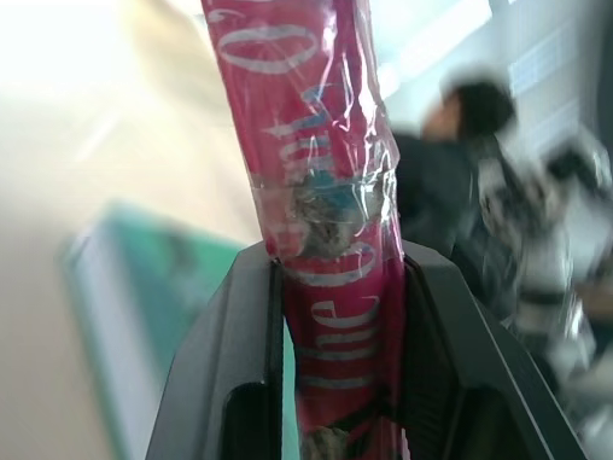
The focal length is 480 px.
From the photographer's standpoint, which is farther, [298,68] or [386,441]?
[386,441]

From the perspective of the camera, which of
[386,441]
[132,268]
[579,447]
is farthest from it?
[132,268]

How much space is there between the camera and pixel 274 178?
0.225 feet

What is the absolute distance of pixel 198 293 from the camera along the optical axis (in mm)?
240

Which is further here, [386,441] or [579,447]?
[386,441]

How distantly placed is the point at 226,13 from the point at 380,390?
0.208ft

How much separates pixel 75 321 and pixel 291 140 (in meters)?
0.18

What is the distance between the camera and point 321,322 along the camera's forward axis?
0.07 metres

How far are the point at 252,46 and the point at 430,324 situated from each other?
4.6 cm

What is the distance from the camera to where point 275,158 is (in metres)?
0.07

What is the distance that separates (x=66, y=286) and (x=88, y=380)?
0.04m

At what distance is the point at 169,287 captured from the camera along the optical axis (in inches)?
8.76

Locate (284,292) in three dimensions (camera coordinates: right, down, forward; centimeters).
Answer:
(-0.4, 1.0, 7.7)

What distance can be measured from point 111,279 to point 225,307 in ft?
0.55

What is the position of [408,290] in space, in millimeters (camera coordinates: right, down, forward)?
(16, 10, 78)

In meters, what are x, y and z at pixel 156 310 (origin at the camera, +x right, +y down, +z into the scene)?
(-0.067, 0.036, 0.210)

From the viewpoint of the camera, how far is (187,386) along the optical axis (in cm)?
6.0

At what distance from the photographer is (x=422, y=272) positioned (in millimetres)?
76

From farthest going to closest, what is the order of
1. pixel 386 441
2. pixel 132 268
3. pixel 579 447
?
pixel 132 268
pixel 386 441
pixel 579 447

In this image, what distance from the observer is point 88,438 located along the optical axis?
178mm

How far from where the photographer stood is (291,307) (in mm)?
78

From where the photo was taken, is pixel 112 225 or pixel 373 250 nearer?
pixel 373 250
